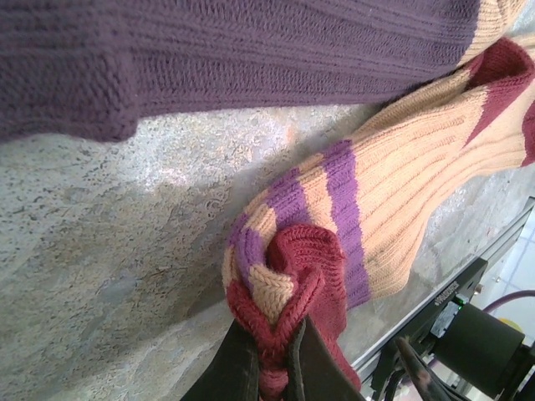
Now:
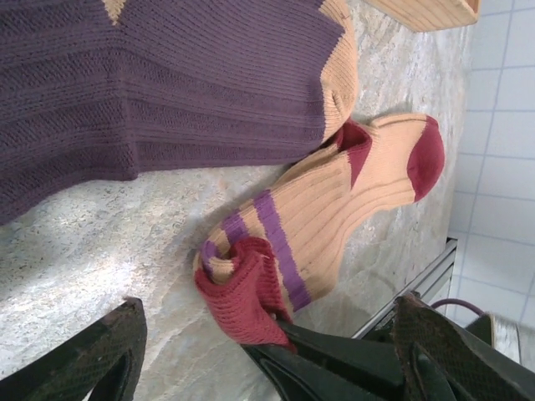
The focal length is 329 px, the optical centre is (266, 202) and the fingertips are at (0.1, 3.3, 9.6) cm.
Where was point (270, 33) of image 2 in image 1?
out of view
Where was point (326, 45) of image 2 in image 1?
out of view
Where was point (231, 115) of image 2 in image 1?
[327, 5]
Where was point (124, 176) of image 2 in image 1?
[104, 132]
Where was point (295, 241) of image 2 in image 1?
[369, 222]
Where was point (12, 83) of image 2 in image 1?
out of view
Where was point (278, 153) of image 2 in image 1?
[385, 84]
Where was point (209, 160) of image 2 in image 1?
[277, 95]
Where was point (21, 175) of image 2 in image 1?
out of view
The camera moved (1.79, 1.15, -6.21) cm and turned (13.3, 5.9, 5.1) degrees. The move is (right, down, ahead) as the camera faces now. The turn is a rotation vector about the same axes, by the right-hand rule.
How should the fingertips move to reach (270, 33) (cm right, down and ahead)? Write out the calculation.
In image 1: out of view, so can't triangulate
Depth by eye: about 14.9 cm
Right of the camera = (x - centre x) * depth / focal length = (270 - 266) * 14.9 / 329 = 0.2 cm
Down from the camera = (y - centre y) * depth / focal length = (33 - 202) * 14.9 / 329 = -7.7 cm
From the fingertips = (right, down, depth) - fingertips = (0.2, -7.7, 14.9) - (0.1, 3.3, 9.6) = (0.1, -11.0, 5.3) cm
Between the fingers? no
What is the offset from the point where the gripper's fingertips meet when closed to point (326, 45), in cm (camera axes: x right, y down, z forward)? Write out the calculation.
In image 1: out of view, so can't triangulate
Depth by eye: about 17.3 cm
Right of the camera = (x - centre x) * depth / focal length = (326 - 266) * 17.3 / 329 = 3.2 cm
Down from the camera = (y - centre y) * depth / focal length = (45 - 202) * 17.3 / 329 = -8.3 cm
From the fingertips = (right, down, depth) - fingertips = (3.2, -8.3, 17.3) - (0.1, 3.3, 9.6) = (3.1, -11.6, 7.7) cm
Between the fingers? no
